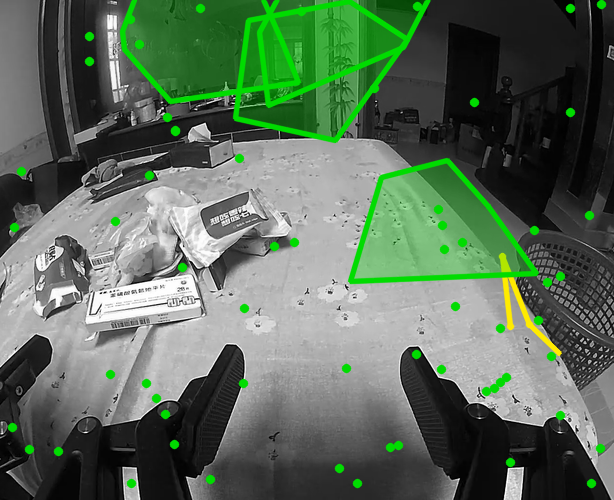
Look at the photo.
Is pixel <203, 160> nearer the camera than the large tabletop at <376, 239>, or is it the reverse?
The large tabletop at <376, 239>.
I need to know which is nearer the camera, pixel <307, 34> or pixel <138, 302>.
Pixel <138, 302>.
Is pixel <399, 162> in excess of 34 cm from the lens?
Yes.
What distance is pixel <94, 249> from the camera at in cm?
Approximately 32.5 cm.
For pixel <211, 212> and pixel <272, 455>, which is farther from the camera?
Pixel <211, 212>.
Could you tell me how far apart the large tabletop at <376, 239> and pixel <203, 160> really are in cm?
Approximately 47.7 cm.
